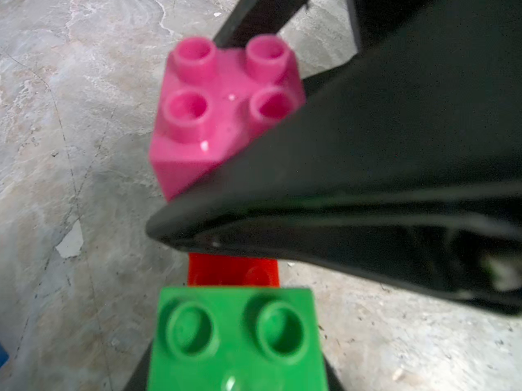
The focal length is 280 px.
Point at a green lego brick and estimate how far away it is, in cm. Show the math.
Pixel: (201, 354)
Edge pixels: (154, 342), (319, 342)
Apparent span = 319 - 154 = 165 px
Real span ≈ 3.1 cm
Depth = focal length × real span / apparent span = 280 × 3.1 / 165 = 5.3 cm
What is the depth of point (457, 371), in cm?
12.6
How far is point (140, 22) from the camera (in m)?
0.287
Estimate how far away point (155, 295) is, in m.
0.145
